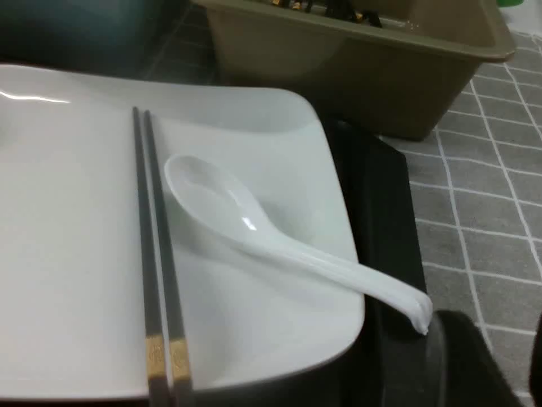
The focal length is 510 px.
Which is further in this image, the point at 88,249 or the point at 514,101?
the point at 514,101

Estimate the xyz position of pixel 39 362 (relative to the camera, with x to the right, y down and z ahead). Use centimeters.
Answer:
(-9.4, 6.5, 21.9)

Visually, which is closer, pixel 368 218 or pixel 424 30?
pixel 368 218

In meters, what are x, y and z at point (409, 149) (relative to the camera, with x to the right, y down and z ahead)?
(0.105, -0.041, 0.383)

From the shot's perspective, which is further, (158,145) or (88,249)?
(158,145)

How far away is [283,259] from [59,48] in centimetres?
24.2

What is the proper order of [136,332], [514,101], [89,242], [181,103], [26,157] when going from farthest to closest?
[514,101] → [181,103] → [26,157] → [89,242] → [136,332]

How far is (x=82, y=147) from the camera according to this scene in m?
0.327

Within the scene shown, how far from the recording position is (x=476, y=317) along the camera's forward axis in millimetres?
268

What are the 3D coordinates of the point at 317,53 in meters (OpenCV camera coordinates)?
(0.031, -0.100, 0.342)

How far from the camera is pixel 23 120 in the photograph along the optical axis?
340 mm

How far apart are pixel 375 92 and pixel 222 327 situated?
0.206 m

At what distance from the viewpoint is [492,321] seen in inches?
10.49

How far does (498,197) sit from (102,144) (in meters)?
0.266

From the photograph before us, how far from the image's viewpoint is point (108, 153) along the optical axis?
326 millimetres

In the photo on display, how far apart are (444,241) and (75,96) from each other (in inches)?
10.20

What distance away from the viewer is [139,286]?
252 millimetres

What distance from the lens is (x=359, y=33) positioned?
31.6cm

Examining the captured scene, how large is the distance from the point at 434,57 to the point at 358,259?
0.149 meters

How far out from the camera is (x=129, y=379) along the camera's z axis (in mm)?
211

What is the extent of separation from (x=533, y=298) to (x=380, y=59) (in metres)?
0.177

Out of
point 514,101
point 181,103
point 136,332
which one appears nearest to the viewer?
point 136,332

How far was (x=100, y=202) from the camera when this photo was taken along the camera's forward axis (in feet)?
0.965
